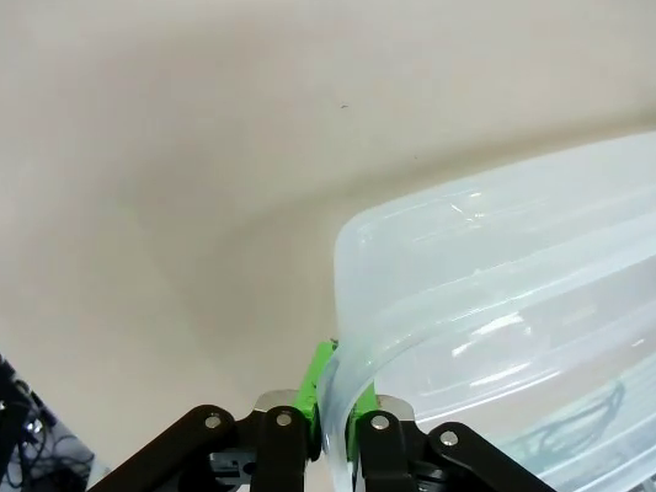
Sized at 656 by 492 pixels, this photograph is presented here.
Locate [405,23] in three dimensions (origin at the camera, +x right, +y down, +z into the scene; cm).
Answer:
(3.4, -9.5, 17.3)

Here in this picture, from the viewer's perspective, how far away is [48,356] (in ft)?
0.714

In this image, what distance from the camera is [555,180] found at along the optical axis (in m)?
0.211

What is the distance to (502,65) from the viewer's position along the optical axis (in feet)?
0.613

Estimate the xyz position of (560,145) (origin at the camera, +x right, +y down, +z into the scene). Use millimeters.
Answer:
(122, -53, 208)

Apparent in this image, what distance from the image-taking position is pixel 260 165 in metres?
0.192

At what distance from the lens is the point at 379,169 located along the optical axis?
20.1 cm

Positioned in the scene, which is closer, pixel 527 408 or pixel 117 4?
pixel 117 4

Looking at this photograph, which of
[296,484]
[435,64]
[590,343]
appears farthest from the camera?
[590,343]

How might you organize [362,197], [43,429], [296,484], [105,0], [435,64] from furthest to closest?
[43,429] > [362,197] > [435,64] > [105,0] > [296,484]

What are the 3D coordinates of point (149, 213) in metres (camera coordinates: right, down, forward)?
(-0.081, -0.015, 0.193)

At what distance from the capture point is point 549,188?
0.694 feet

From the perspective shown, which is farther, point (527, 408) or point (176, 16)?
point (527, 408)

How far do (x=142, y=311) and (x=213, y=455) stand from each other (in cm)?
13.5

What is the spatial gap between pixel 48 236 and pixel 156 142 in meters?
0.075

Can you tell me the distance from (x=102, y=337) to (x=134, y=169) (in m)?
0.098

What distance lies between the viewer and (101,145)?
0.576ft

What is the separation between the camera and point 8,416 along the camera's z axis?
3.539 ft

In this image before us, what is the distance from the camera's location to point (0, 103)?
15.7 centimetres

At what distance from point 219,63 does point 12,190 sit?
116 millimetres

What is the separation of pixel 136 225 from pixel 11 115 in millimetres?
81

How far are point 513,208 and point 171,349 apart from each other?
194 mm

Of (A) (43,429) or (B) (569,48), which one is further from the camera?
(A) (43,429)
